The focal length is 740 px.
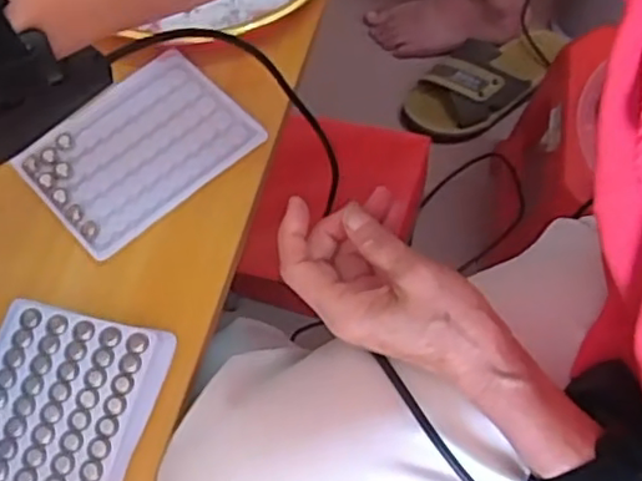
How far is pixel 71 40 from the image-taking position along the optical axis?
0.30m

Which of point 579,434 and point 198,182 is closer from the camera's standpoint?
point 579,434

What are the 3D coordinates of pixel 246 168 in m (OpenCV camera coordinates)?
(-0.045, -0.043, 0.449)

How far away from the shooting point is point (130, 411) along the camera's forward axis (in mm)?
373

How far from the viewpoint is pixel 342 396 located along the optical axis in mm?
369

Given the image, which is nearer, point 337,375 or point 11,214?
point 337,375

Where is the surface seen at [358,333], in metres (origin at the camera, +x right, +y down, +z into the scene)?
(0.018, 0.046, 0.361)

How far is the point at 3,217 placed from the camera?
0.44 m

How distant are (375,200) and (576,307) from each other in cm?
15.7

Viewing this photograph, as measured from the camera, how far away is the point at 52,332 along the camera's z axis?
0.40 m

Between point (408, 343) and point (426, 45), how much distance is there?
0.84m

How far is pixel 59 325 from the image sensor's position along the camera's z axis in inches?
15.60

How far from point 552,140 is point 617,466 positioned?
49.4 centimetres

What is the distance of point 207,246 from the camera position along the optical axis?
432mm

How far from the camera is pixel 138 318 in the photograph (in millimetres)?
410

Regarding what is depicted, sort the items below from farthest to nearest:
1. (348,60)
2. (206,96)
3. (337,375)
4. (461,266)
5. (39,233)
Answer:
(348,60) > (461,266) > (206,96) > (39,233) > (337,375)

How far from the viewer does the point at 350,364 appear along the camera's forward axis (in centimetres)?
38.4

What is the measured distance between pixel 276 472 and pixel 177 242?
151mm

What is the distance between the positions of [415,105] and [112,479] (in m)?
0.80

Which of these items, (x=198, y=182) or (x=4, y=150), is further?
(x=198, y=182)

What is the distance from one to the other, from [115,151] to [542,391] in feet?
0.95

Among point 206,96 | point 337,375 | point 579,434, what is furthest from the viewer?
point 206,96

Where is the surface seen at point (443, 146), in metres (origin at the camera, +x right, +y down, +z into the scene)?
(0.172, -0.132, 1.053)
